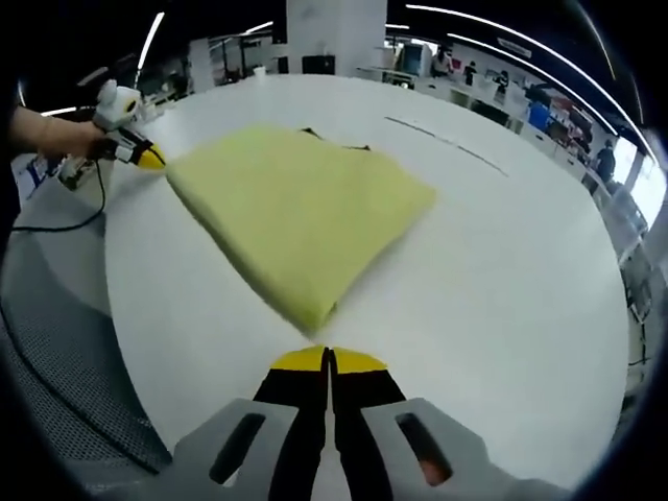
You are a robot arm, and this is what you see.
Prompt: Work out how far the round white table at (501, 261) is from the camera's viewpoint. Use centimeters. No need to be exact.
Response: 17cm

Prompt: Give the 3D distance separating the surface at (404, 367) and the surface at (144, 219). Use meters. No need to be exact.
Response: 0.32m

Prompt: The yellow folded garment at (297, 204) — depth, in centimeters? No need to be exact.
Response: 21cm

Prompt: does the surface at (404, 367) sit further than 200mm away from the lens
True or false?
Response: false

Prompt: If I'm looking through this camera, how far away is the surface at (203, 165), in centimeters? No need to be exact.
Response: 28cm

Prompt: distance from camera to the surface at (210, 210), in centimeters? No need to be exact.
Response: 21cm

